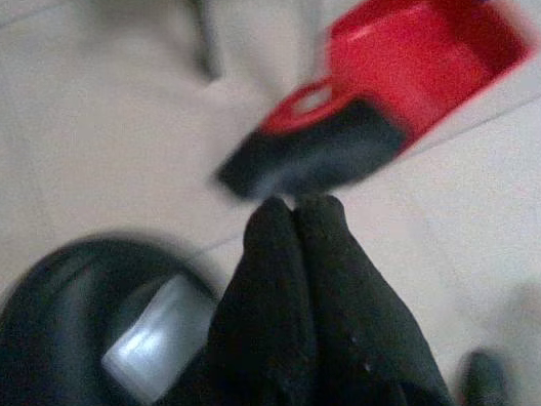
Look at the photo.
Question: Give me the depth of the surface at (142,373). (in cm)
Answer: It's about 63cm away.

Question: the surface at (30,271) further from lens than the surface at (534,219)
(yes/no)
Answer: no

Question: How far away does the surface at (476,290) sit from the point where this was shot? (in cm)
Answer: Depth: 66cm.

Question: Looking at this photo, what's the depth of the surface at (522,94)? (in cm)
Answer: 72cm from the camera.

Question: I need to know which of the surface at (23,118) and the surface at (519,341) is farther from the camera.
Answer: The surface at (23,118), by depth.

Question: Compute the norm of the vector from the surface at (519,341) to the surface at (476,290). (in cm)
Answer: About 9cm apart.

